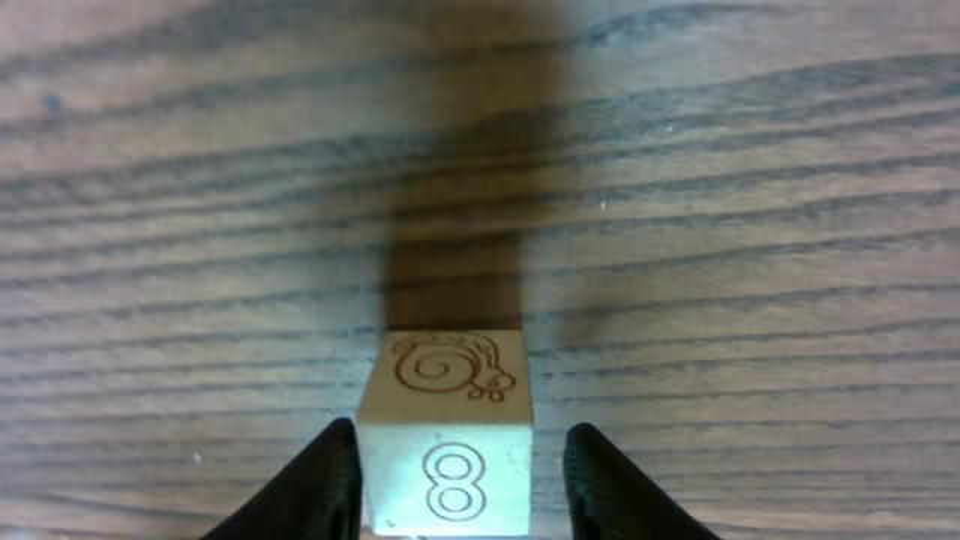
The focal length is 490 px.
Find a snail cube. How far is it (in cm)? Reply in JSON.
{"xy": [444, 417], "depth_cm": 8.3}
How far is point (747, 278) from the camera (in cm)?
10.3
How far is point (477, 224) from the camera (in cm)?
9.9
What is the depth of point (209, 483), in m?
0.129
